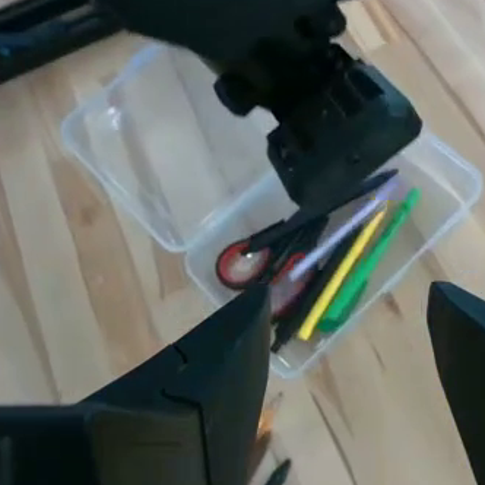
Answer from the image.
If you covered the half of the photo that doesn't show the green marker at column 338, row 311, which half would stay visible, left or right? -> right
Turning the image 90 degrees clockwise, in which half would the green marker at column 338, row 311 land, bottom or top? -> bottom
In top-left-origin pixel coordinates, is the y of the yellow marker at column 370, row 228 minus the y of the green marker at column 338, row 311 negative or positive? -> negative
